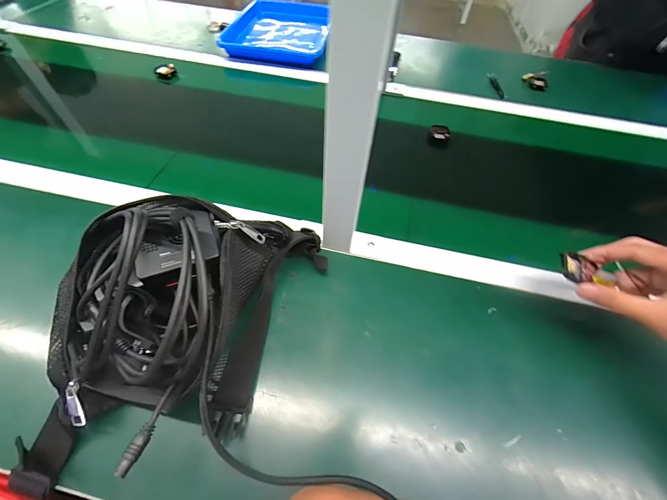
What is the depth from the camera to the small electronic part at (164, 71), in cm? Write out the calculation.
Edge pixels: (154, 73), (176, 70)
True size across the view ≈ 5.1 cm
Size in the image = sqrt((176 - 154)^2 + (73 - 70)^2) = 22 px
Focal length ≈ 290 px
Distance = focal length * true size / size in the image = 290 * 5.1 / 22 = 67.2 cm
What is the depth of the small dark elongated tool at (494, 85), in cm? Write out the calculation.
Edge pixels: (489, 73), (503, 99)
True size across the view ≈ 7.0 cm
Size in the image = sqrt((503 - 489)^2 + (99 - 73)^2) = 30 px
Distance = focal length * true size / size in the image = 290 * 7.0 / 30 = 67.7 cm
